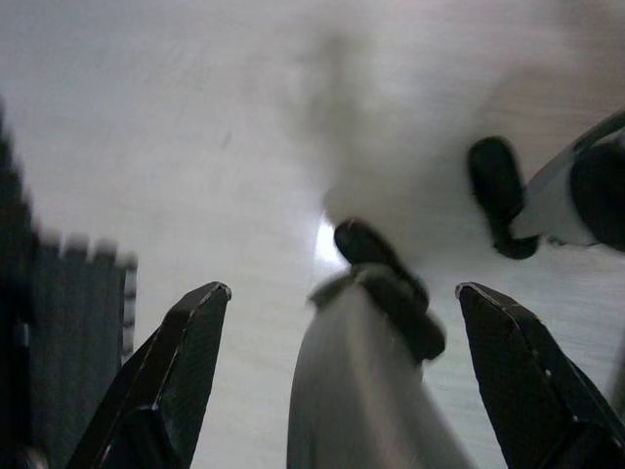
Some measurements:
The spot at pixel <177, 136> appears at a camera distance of 633 mm.
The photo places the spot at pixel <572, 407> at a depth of 68 mm.
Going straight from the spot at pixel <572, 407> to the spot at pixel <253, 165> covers 595 mm.
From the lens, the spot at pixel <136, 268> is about 682 mm away.
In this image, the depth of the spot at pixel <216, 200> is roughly 644 mm.
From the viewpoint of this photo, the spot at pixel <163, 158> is 643 mm away.
